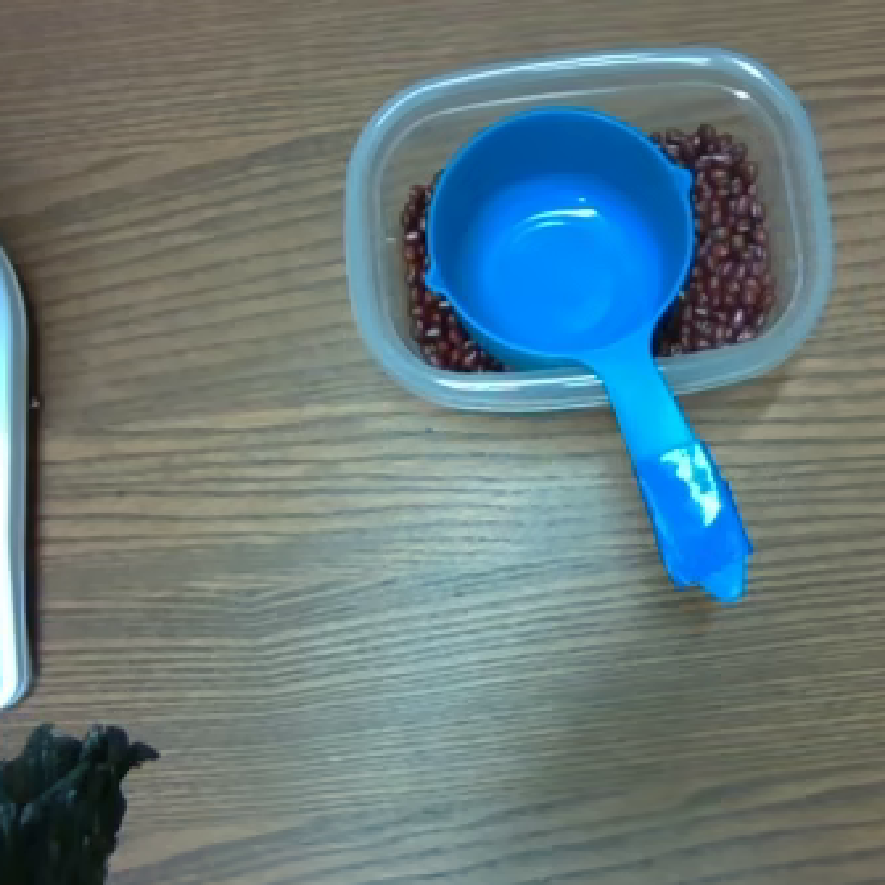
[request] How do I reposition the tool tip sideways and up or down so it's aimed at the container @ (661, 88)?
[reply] 3.9 cm to the right / 6.9 cm up
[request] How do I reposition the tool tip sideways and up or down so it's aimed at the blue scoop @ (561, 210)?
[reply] 0.5 cm to the right / 2.6 cm up
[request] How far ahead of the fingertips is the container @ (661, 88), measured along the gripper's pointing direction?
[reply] 25.8 cm
